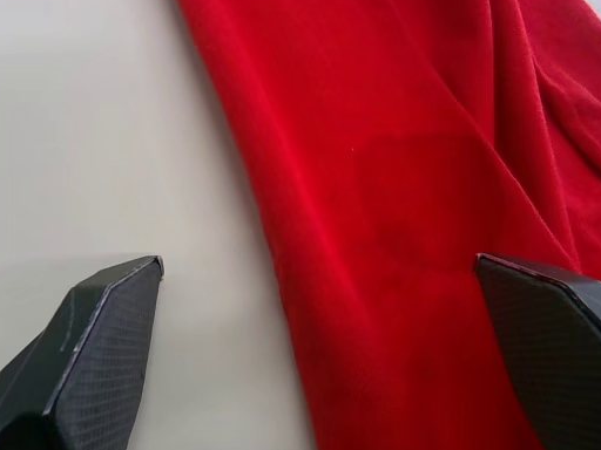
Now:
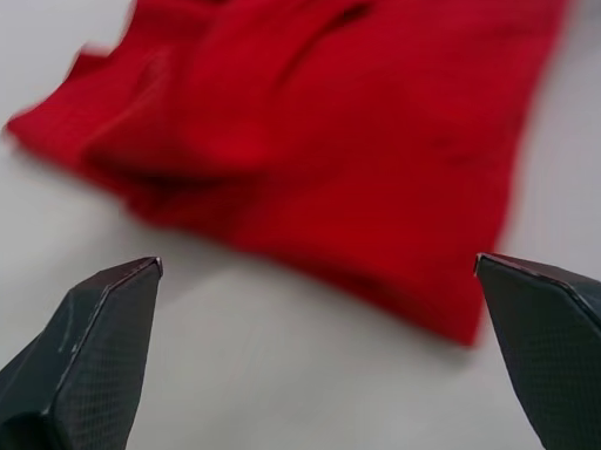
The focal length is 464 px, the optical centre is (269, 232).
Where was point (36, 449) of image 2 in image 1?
on the gripper
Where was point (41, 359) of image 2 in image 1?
on the gripper
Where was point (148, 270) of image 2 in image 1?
on the gripper
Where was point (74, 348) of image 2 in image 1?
on the gripper
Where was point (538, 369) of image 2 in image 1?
on the gripper
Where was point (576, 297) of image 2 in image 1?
on the gripper
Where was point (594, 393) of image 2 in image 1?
on the gripper
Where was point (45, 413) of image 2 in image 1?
on the gripper
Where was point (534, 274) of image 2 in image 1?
on the gripper
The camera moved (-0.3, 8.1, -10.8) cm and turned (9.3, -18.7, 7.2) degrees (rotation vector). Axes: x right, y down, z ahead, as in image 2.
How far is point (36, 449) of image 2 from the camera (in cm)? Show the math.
In image 1: it moves with the camera, so can't triangulate
Depth by eye ~ 5.7 cm
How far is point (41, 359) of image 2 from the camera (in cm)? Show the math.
In image 1: it moves with the camera, so can't triangulate
Depth by eye ~ 6.2 cm
